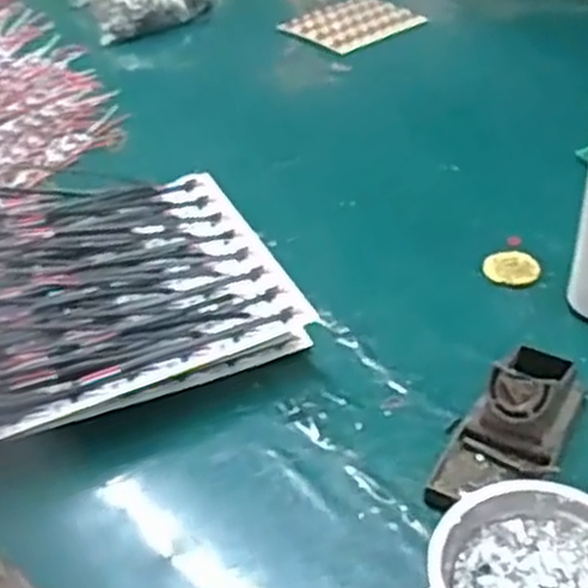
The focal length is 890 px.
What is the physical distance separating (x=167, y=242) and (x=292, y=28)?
0.59 meters

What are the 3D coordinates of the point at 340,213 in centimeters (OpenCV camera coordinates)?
(4.5, -7.8, 87.0)

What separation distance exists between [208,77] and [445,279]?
1.785 feet

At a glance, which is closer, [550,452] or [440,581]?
[440,581]

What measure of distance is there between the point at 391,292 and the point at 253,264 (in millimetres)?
127

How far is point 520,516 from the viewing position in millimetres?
537

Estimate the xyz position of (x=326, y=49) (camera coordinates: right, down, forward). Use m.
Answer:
(0.043, -0.314, 1.161)

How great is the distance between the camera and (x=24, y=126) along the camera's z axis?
37.46 inches

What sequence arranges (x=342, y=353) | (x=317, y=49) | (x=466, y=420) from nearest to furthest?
(x=466, y=420) → (x=342, y=353) → (x=317, y=49)

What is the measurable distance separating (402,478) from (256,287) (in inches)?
7.59

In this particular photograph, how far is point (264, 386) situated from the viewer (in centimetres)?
67.0

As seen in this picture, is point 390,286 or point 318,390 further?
point 390,286

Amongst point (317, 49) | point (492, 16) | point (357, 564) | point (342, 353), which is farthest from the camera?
point (492, 16)

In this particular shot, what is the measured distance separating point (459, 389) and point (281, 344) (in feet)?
0.47

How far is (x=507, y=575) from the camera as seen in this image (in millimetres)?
520

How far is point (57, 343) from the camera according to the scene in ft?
2.03

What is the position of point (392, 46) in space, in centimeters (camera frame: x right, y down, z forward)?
(13.5, -33.7, 121.8)

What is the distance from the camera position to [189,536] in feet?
1.86

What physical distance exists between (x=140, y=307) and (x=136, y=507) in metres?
0.15

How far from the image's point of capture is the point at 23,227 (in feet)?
2.28

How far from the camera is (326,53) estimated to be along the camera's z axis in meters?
1.16

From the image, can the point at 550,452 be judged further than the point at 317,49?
No

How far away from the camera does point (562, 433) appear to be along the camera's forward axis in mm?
611
